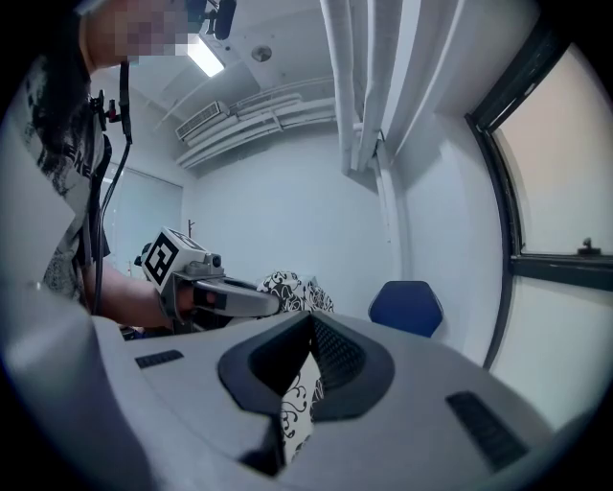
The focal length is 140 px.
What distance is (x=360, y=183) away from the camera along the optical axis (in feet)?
5.55

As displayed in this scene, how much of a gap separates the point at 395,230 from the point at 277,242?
1394 mm

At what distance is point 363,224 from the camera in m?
1.68

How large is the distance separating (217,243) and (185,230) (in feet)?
2.48

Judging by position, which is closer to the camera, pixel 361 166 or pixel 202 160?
pixel 361 166

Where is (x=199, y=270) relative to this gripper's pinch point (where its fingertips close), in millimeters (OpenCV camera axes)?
(-133, -16, 53)

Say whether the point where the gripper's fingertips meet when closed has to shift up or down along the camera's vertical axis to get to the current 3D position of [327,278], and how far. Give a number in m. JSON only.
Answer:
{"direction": "down", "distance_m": 0.396}

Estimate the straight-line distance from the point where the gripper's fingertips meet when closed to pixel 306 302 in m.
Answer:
0.09

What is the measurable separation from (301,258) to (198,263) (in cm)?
167.0

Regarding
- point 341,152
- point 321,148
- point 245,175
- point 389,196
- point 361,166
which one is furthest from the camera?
point 245,175

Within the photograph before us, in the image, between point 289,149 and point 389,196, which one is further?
point 289,149

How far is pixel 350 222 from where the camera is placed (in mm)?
1712

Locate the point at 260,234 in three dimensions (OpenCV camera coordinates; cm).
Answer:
(-67.9, -10.9, 196.3)

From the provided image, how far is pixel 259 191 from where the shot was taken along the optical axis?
1994 mm

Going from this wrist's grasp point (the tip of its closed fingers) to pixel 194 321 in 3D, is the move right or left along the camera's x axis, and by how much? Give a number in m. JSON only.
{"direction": "left", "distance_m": 0.142}

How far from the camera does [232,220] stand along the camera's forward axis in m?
2.08

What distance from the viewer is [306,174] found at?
1.84 metres

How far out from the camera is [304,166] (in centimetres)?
185.7

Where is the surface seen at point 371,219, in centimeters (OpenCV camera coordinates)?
(75.6, -28.0, 165.9)

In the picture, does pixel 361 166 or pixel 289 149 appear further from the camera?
pixel 289 149

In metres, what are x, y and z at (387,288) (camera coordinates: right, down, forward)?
(0.525, 0.306, 0.873)

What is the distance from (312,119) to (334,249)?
170.4 centimetres

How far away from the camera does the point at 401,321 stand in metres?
0.76

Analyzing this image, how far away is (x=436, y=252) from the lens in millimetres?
806

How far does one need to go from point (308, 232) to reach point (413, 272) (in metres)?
1.24

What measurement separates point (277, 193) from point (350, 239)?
115.6 centimetres

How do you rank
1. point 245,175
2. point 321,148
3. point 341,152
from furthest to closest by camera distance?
1. point 245,175
2. point 321,148
3. point 341,152
